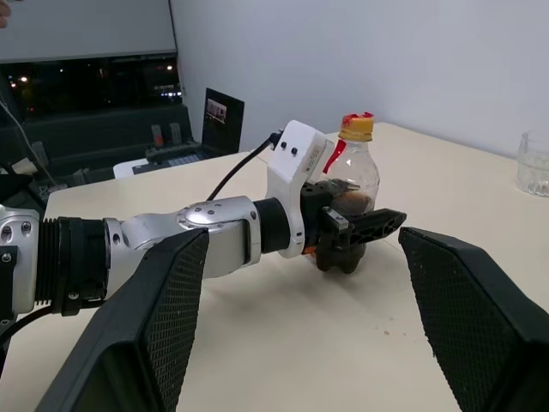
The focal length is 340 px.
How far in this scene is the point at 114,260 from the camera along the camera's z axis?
0.221 m

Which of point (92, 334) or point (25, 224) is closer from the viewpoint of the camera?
point (92, 334)

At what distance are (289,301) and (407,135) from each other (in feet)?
1.965

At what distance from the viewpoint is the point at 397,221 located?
332 millimetres

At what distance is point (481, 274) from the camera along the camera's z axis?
69mm

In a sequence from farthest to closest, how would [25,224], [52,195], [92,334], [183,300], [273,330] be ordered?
[52,195]
[273,330]
[25,224]
[183,300]
[92,334]

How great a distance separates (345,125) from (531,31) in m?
0.514

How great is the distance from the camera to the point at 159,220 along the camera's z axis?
246mm

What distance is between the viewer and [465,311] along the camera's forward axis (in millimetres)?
71

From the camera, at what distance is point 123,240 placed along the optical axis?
22.9 centimetres

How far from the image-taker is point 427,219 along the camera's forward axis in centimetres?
43.5

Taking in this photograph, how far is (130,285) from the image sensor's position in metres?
0.068

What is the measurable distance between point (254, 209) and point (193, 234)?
0.173m

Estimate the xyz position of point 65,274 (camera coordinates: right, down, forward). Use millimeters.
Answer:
(-126, 41, 208)

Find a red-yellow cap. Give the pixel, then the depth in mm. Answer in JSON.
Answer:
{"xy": [356, 126], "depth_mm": 308}

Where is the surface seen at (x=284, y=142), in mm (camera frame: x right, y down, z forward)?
(11, -51, 266)

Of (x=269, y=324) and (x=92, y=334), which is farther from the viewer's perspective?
(x=269, y=324)
